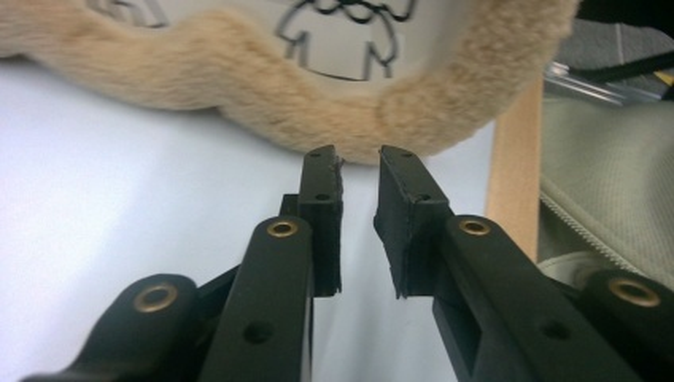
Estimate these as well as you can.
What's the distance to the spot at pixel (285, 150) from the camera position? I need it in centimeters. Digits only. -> 15.5
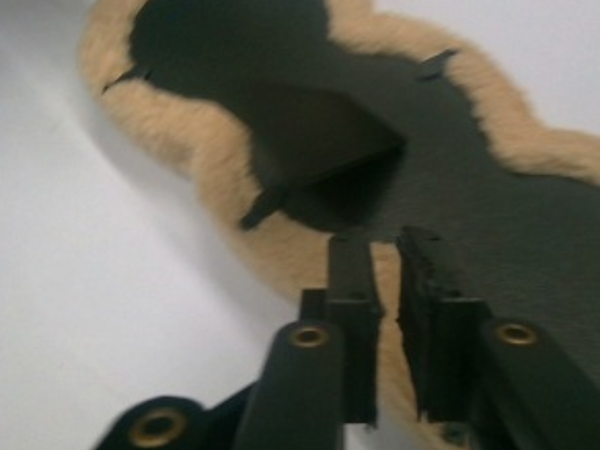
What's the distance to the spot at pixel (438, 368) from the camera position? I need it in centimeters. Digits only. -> 7.3
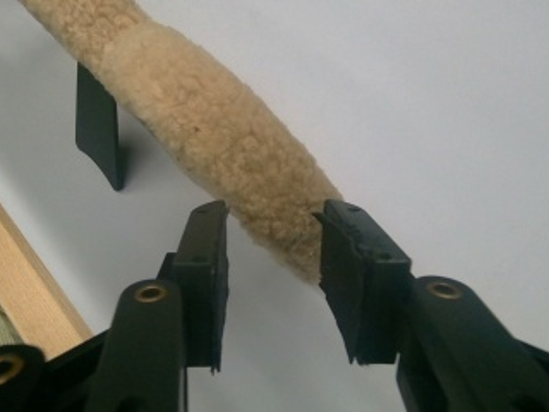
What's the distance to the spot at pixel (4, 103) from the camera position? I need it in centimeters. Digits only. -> 25.1
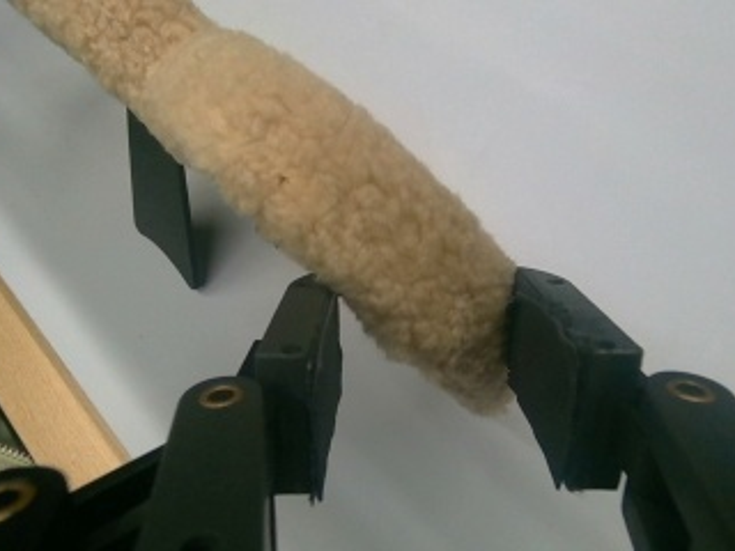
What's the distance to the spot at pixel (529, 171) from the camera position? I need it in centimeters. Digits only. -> 23.2
